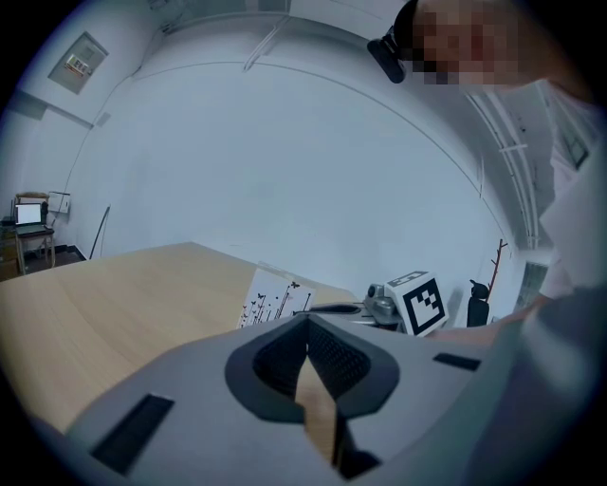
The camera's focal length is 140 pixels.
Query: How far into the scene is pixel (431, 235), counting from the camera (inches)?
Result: about 34.1 inches
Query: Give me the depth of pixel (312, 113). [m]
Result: about 0.682 metres
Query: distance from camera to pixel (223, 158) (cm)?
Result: about 66.8 centimetres
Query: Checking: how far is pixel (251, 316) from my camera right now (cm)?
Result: about 18.7 centimetres
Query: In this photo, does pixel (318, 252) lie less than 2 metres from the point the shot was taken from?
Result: yep
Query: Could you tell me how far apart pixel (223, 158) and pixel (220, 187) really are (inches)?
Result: about 6.8 inches
